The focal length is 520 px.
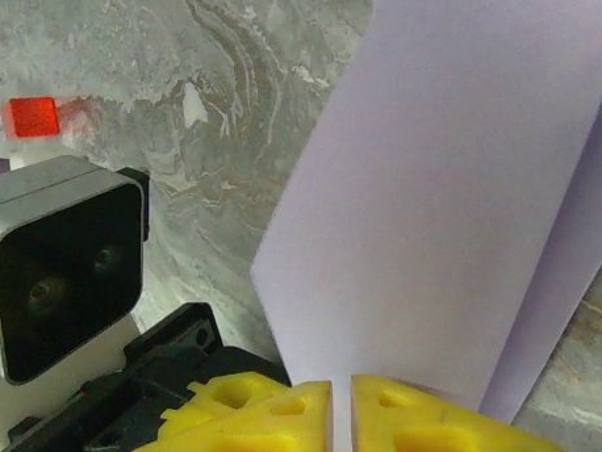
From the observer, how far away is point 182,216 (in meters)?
0.240

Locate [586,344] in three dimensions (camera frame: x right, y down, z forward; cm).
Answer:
(5.3, 2.2, 9.2)

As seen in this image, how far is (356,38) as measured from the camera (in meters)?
0.124

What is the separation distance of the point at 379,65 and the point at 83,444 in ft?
0.394

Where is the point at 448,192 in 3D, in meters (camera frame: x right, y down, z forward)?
(0.029, -0.007, 0.098)

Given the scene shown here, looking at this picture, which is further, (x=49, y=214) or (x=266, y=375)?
(x=266, y=375)

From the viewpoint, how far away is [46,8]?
0.371m

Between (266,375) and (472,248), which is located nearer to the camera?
(472,248)

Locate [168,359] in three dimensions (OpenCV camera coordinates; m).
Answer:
(-0.040, 0.040, 0.160)

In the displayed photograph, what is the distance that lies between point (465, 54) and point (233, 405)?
0.106 metres

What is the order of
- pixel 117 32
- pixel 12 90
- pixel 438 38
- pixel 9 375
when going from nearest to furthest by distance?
1. pixel 438 38
2. pixel 9 375
3. pixel 117 32
4. pixel 12 90

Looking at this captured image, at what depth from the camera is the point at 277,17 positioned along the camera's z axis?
0.148 meters

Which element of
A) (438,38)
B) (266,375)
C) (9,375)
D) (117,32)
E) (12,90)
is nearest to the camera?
(438,38)

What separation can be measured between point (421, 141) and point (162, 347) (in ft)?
0.360

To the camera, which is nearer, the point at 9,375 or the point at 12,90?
the point at 9,375

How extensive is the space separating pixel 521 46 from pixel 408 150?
31 mm

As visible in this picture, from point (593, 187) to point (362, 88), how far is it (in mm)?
53

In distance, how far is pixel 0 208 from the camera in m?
0.110

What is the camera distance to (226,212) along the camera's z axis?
20.2cm

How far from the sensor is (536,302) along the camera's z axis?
9.2 centimetres

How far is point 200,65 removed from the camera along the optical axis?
0.637 feet

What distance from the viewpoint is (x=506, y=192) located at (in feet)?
0.290

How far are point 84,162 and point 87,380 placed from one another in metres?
0.068
